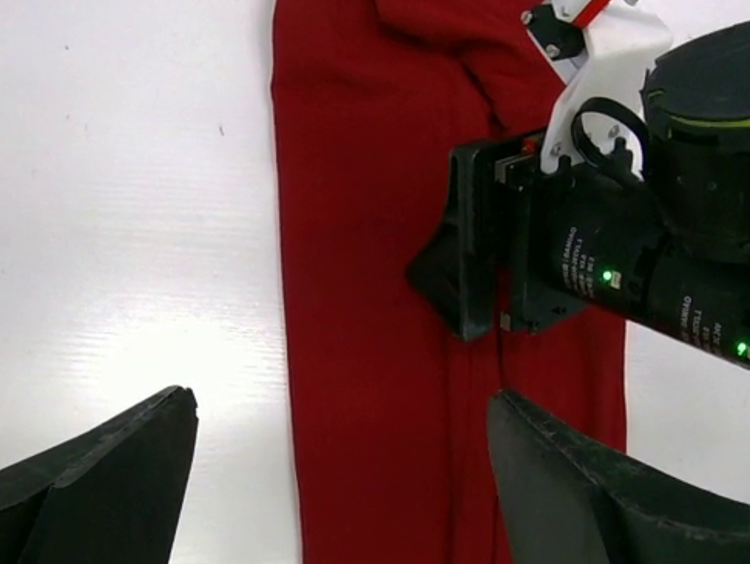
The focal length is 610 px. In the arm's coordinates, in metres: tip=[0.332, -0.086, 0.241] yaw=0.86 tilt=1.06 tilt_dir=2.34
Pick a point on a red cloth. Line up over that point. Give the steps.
Red cloth: pixel (408, 61)
Where the gripper would land: (297, 418)
Offset right in the image ≈ 0.069 m
Offset up in the image ≈ 0.231 m
Image right, in the arm's axes = (cos(yaw), sin(yaw)) = (cos(0.86), sin(0.86)) = (0.652, 0.758)
Image up, in the arm's axes = (-sin(yaw), cos(yaw)) = (-0.758, 0.652)
Move = offset right × image right + offset up × image up = 0.069 × (0.652, 0.758) + 0.231 × (-0.758, 0.652) = (-0.130, 0.203) m
Target = tip + move = (0.332, -0.086) + (-0.130, 0.203) = (0.202, 0.117) m
Length of the move = √((-0.130)² + 0.203²) = 0.241 m
Lined up before the move (within 0.02 m)? 0.241 ≥ 0.02, so no
